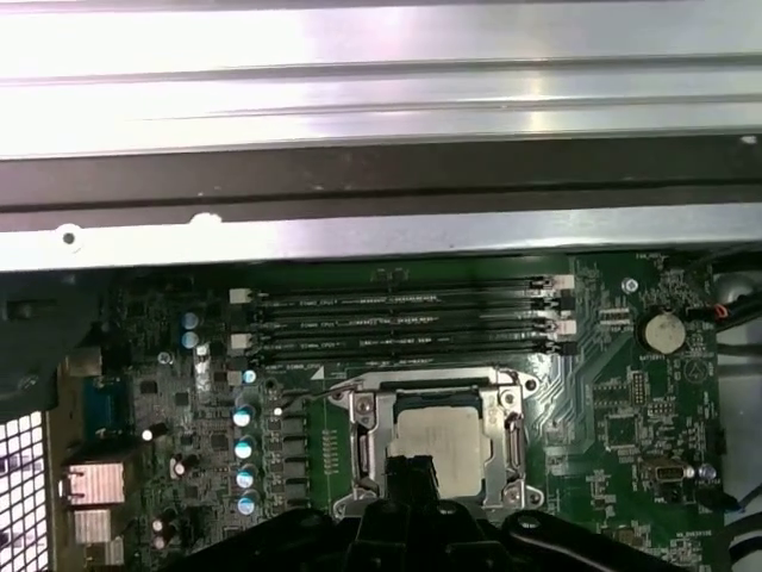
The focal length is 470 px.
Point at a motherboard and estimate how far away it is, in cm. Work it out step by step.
Location: (551, 378)
Edges: (87, 411), (717, 412)
Size in pixels = √((717 − 87)² + (412 − 411)²) = 630 px
True size ≈ 30.6 cm
Depth = focal length × true size ÷ size in pixels = 470 × 30.6 ÷ 630 = 22.8 cm
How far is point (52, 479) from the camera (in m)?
0.192
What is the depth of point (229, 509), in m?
0.228
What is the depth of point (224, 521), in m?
0.228
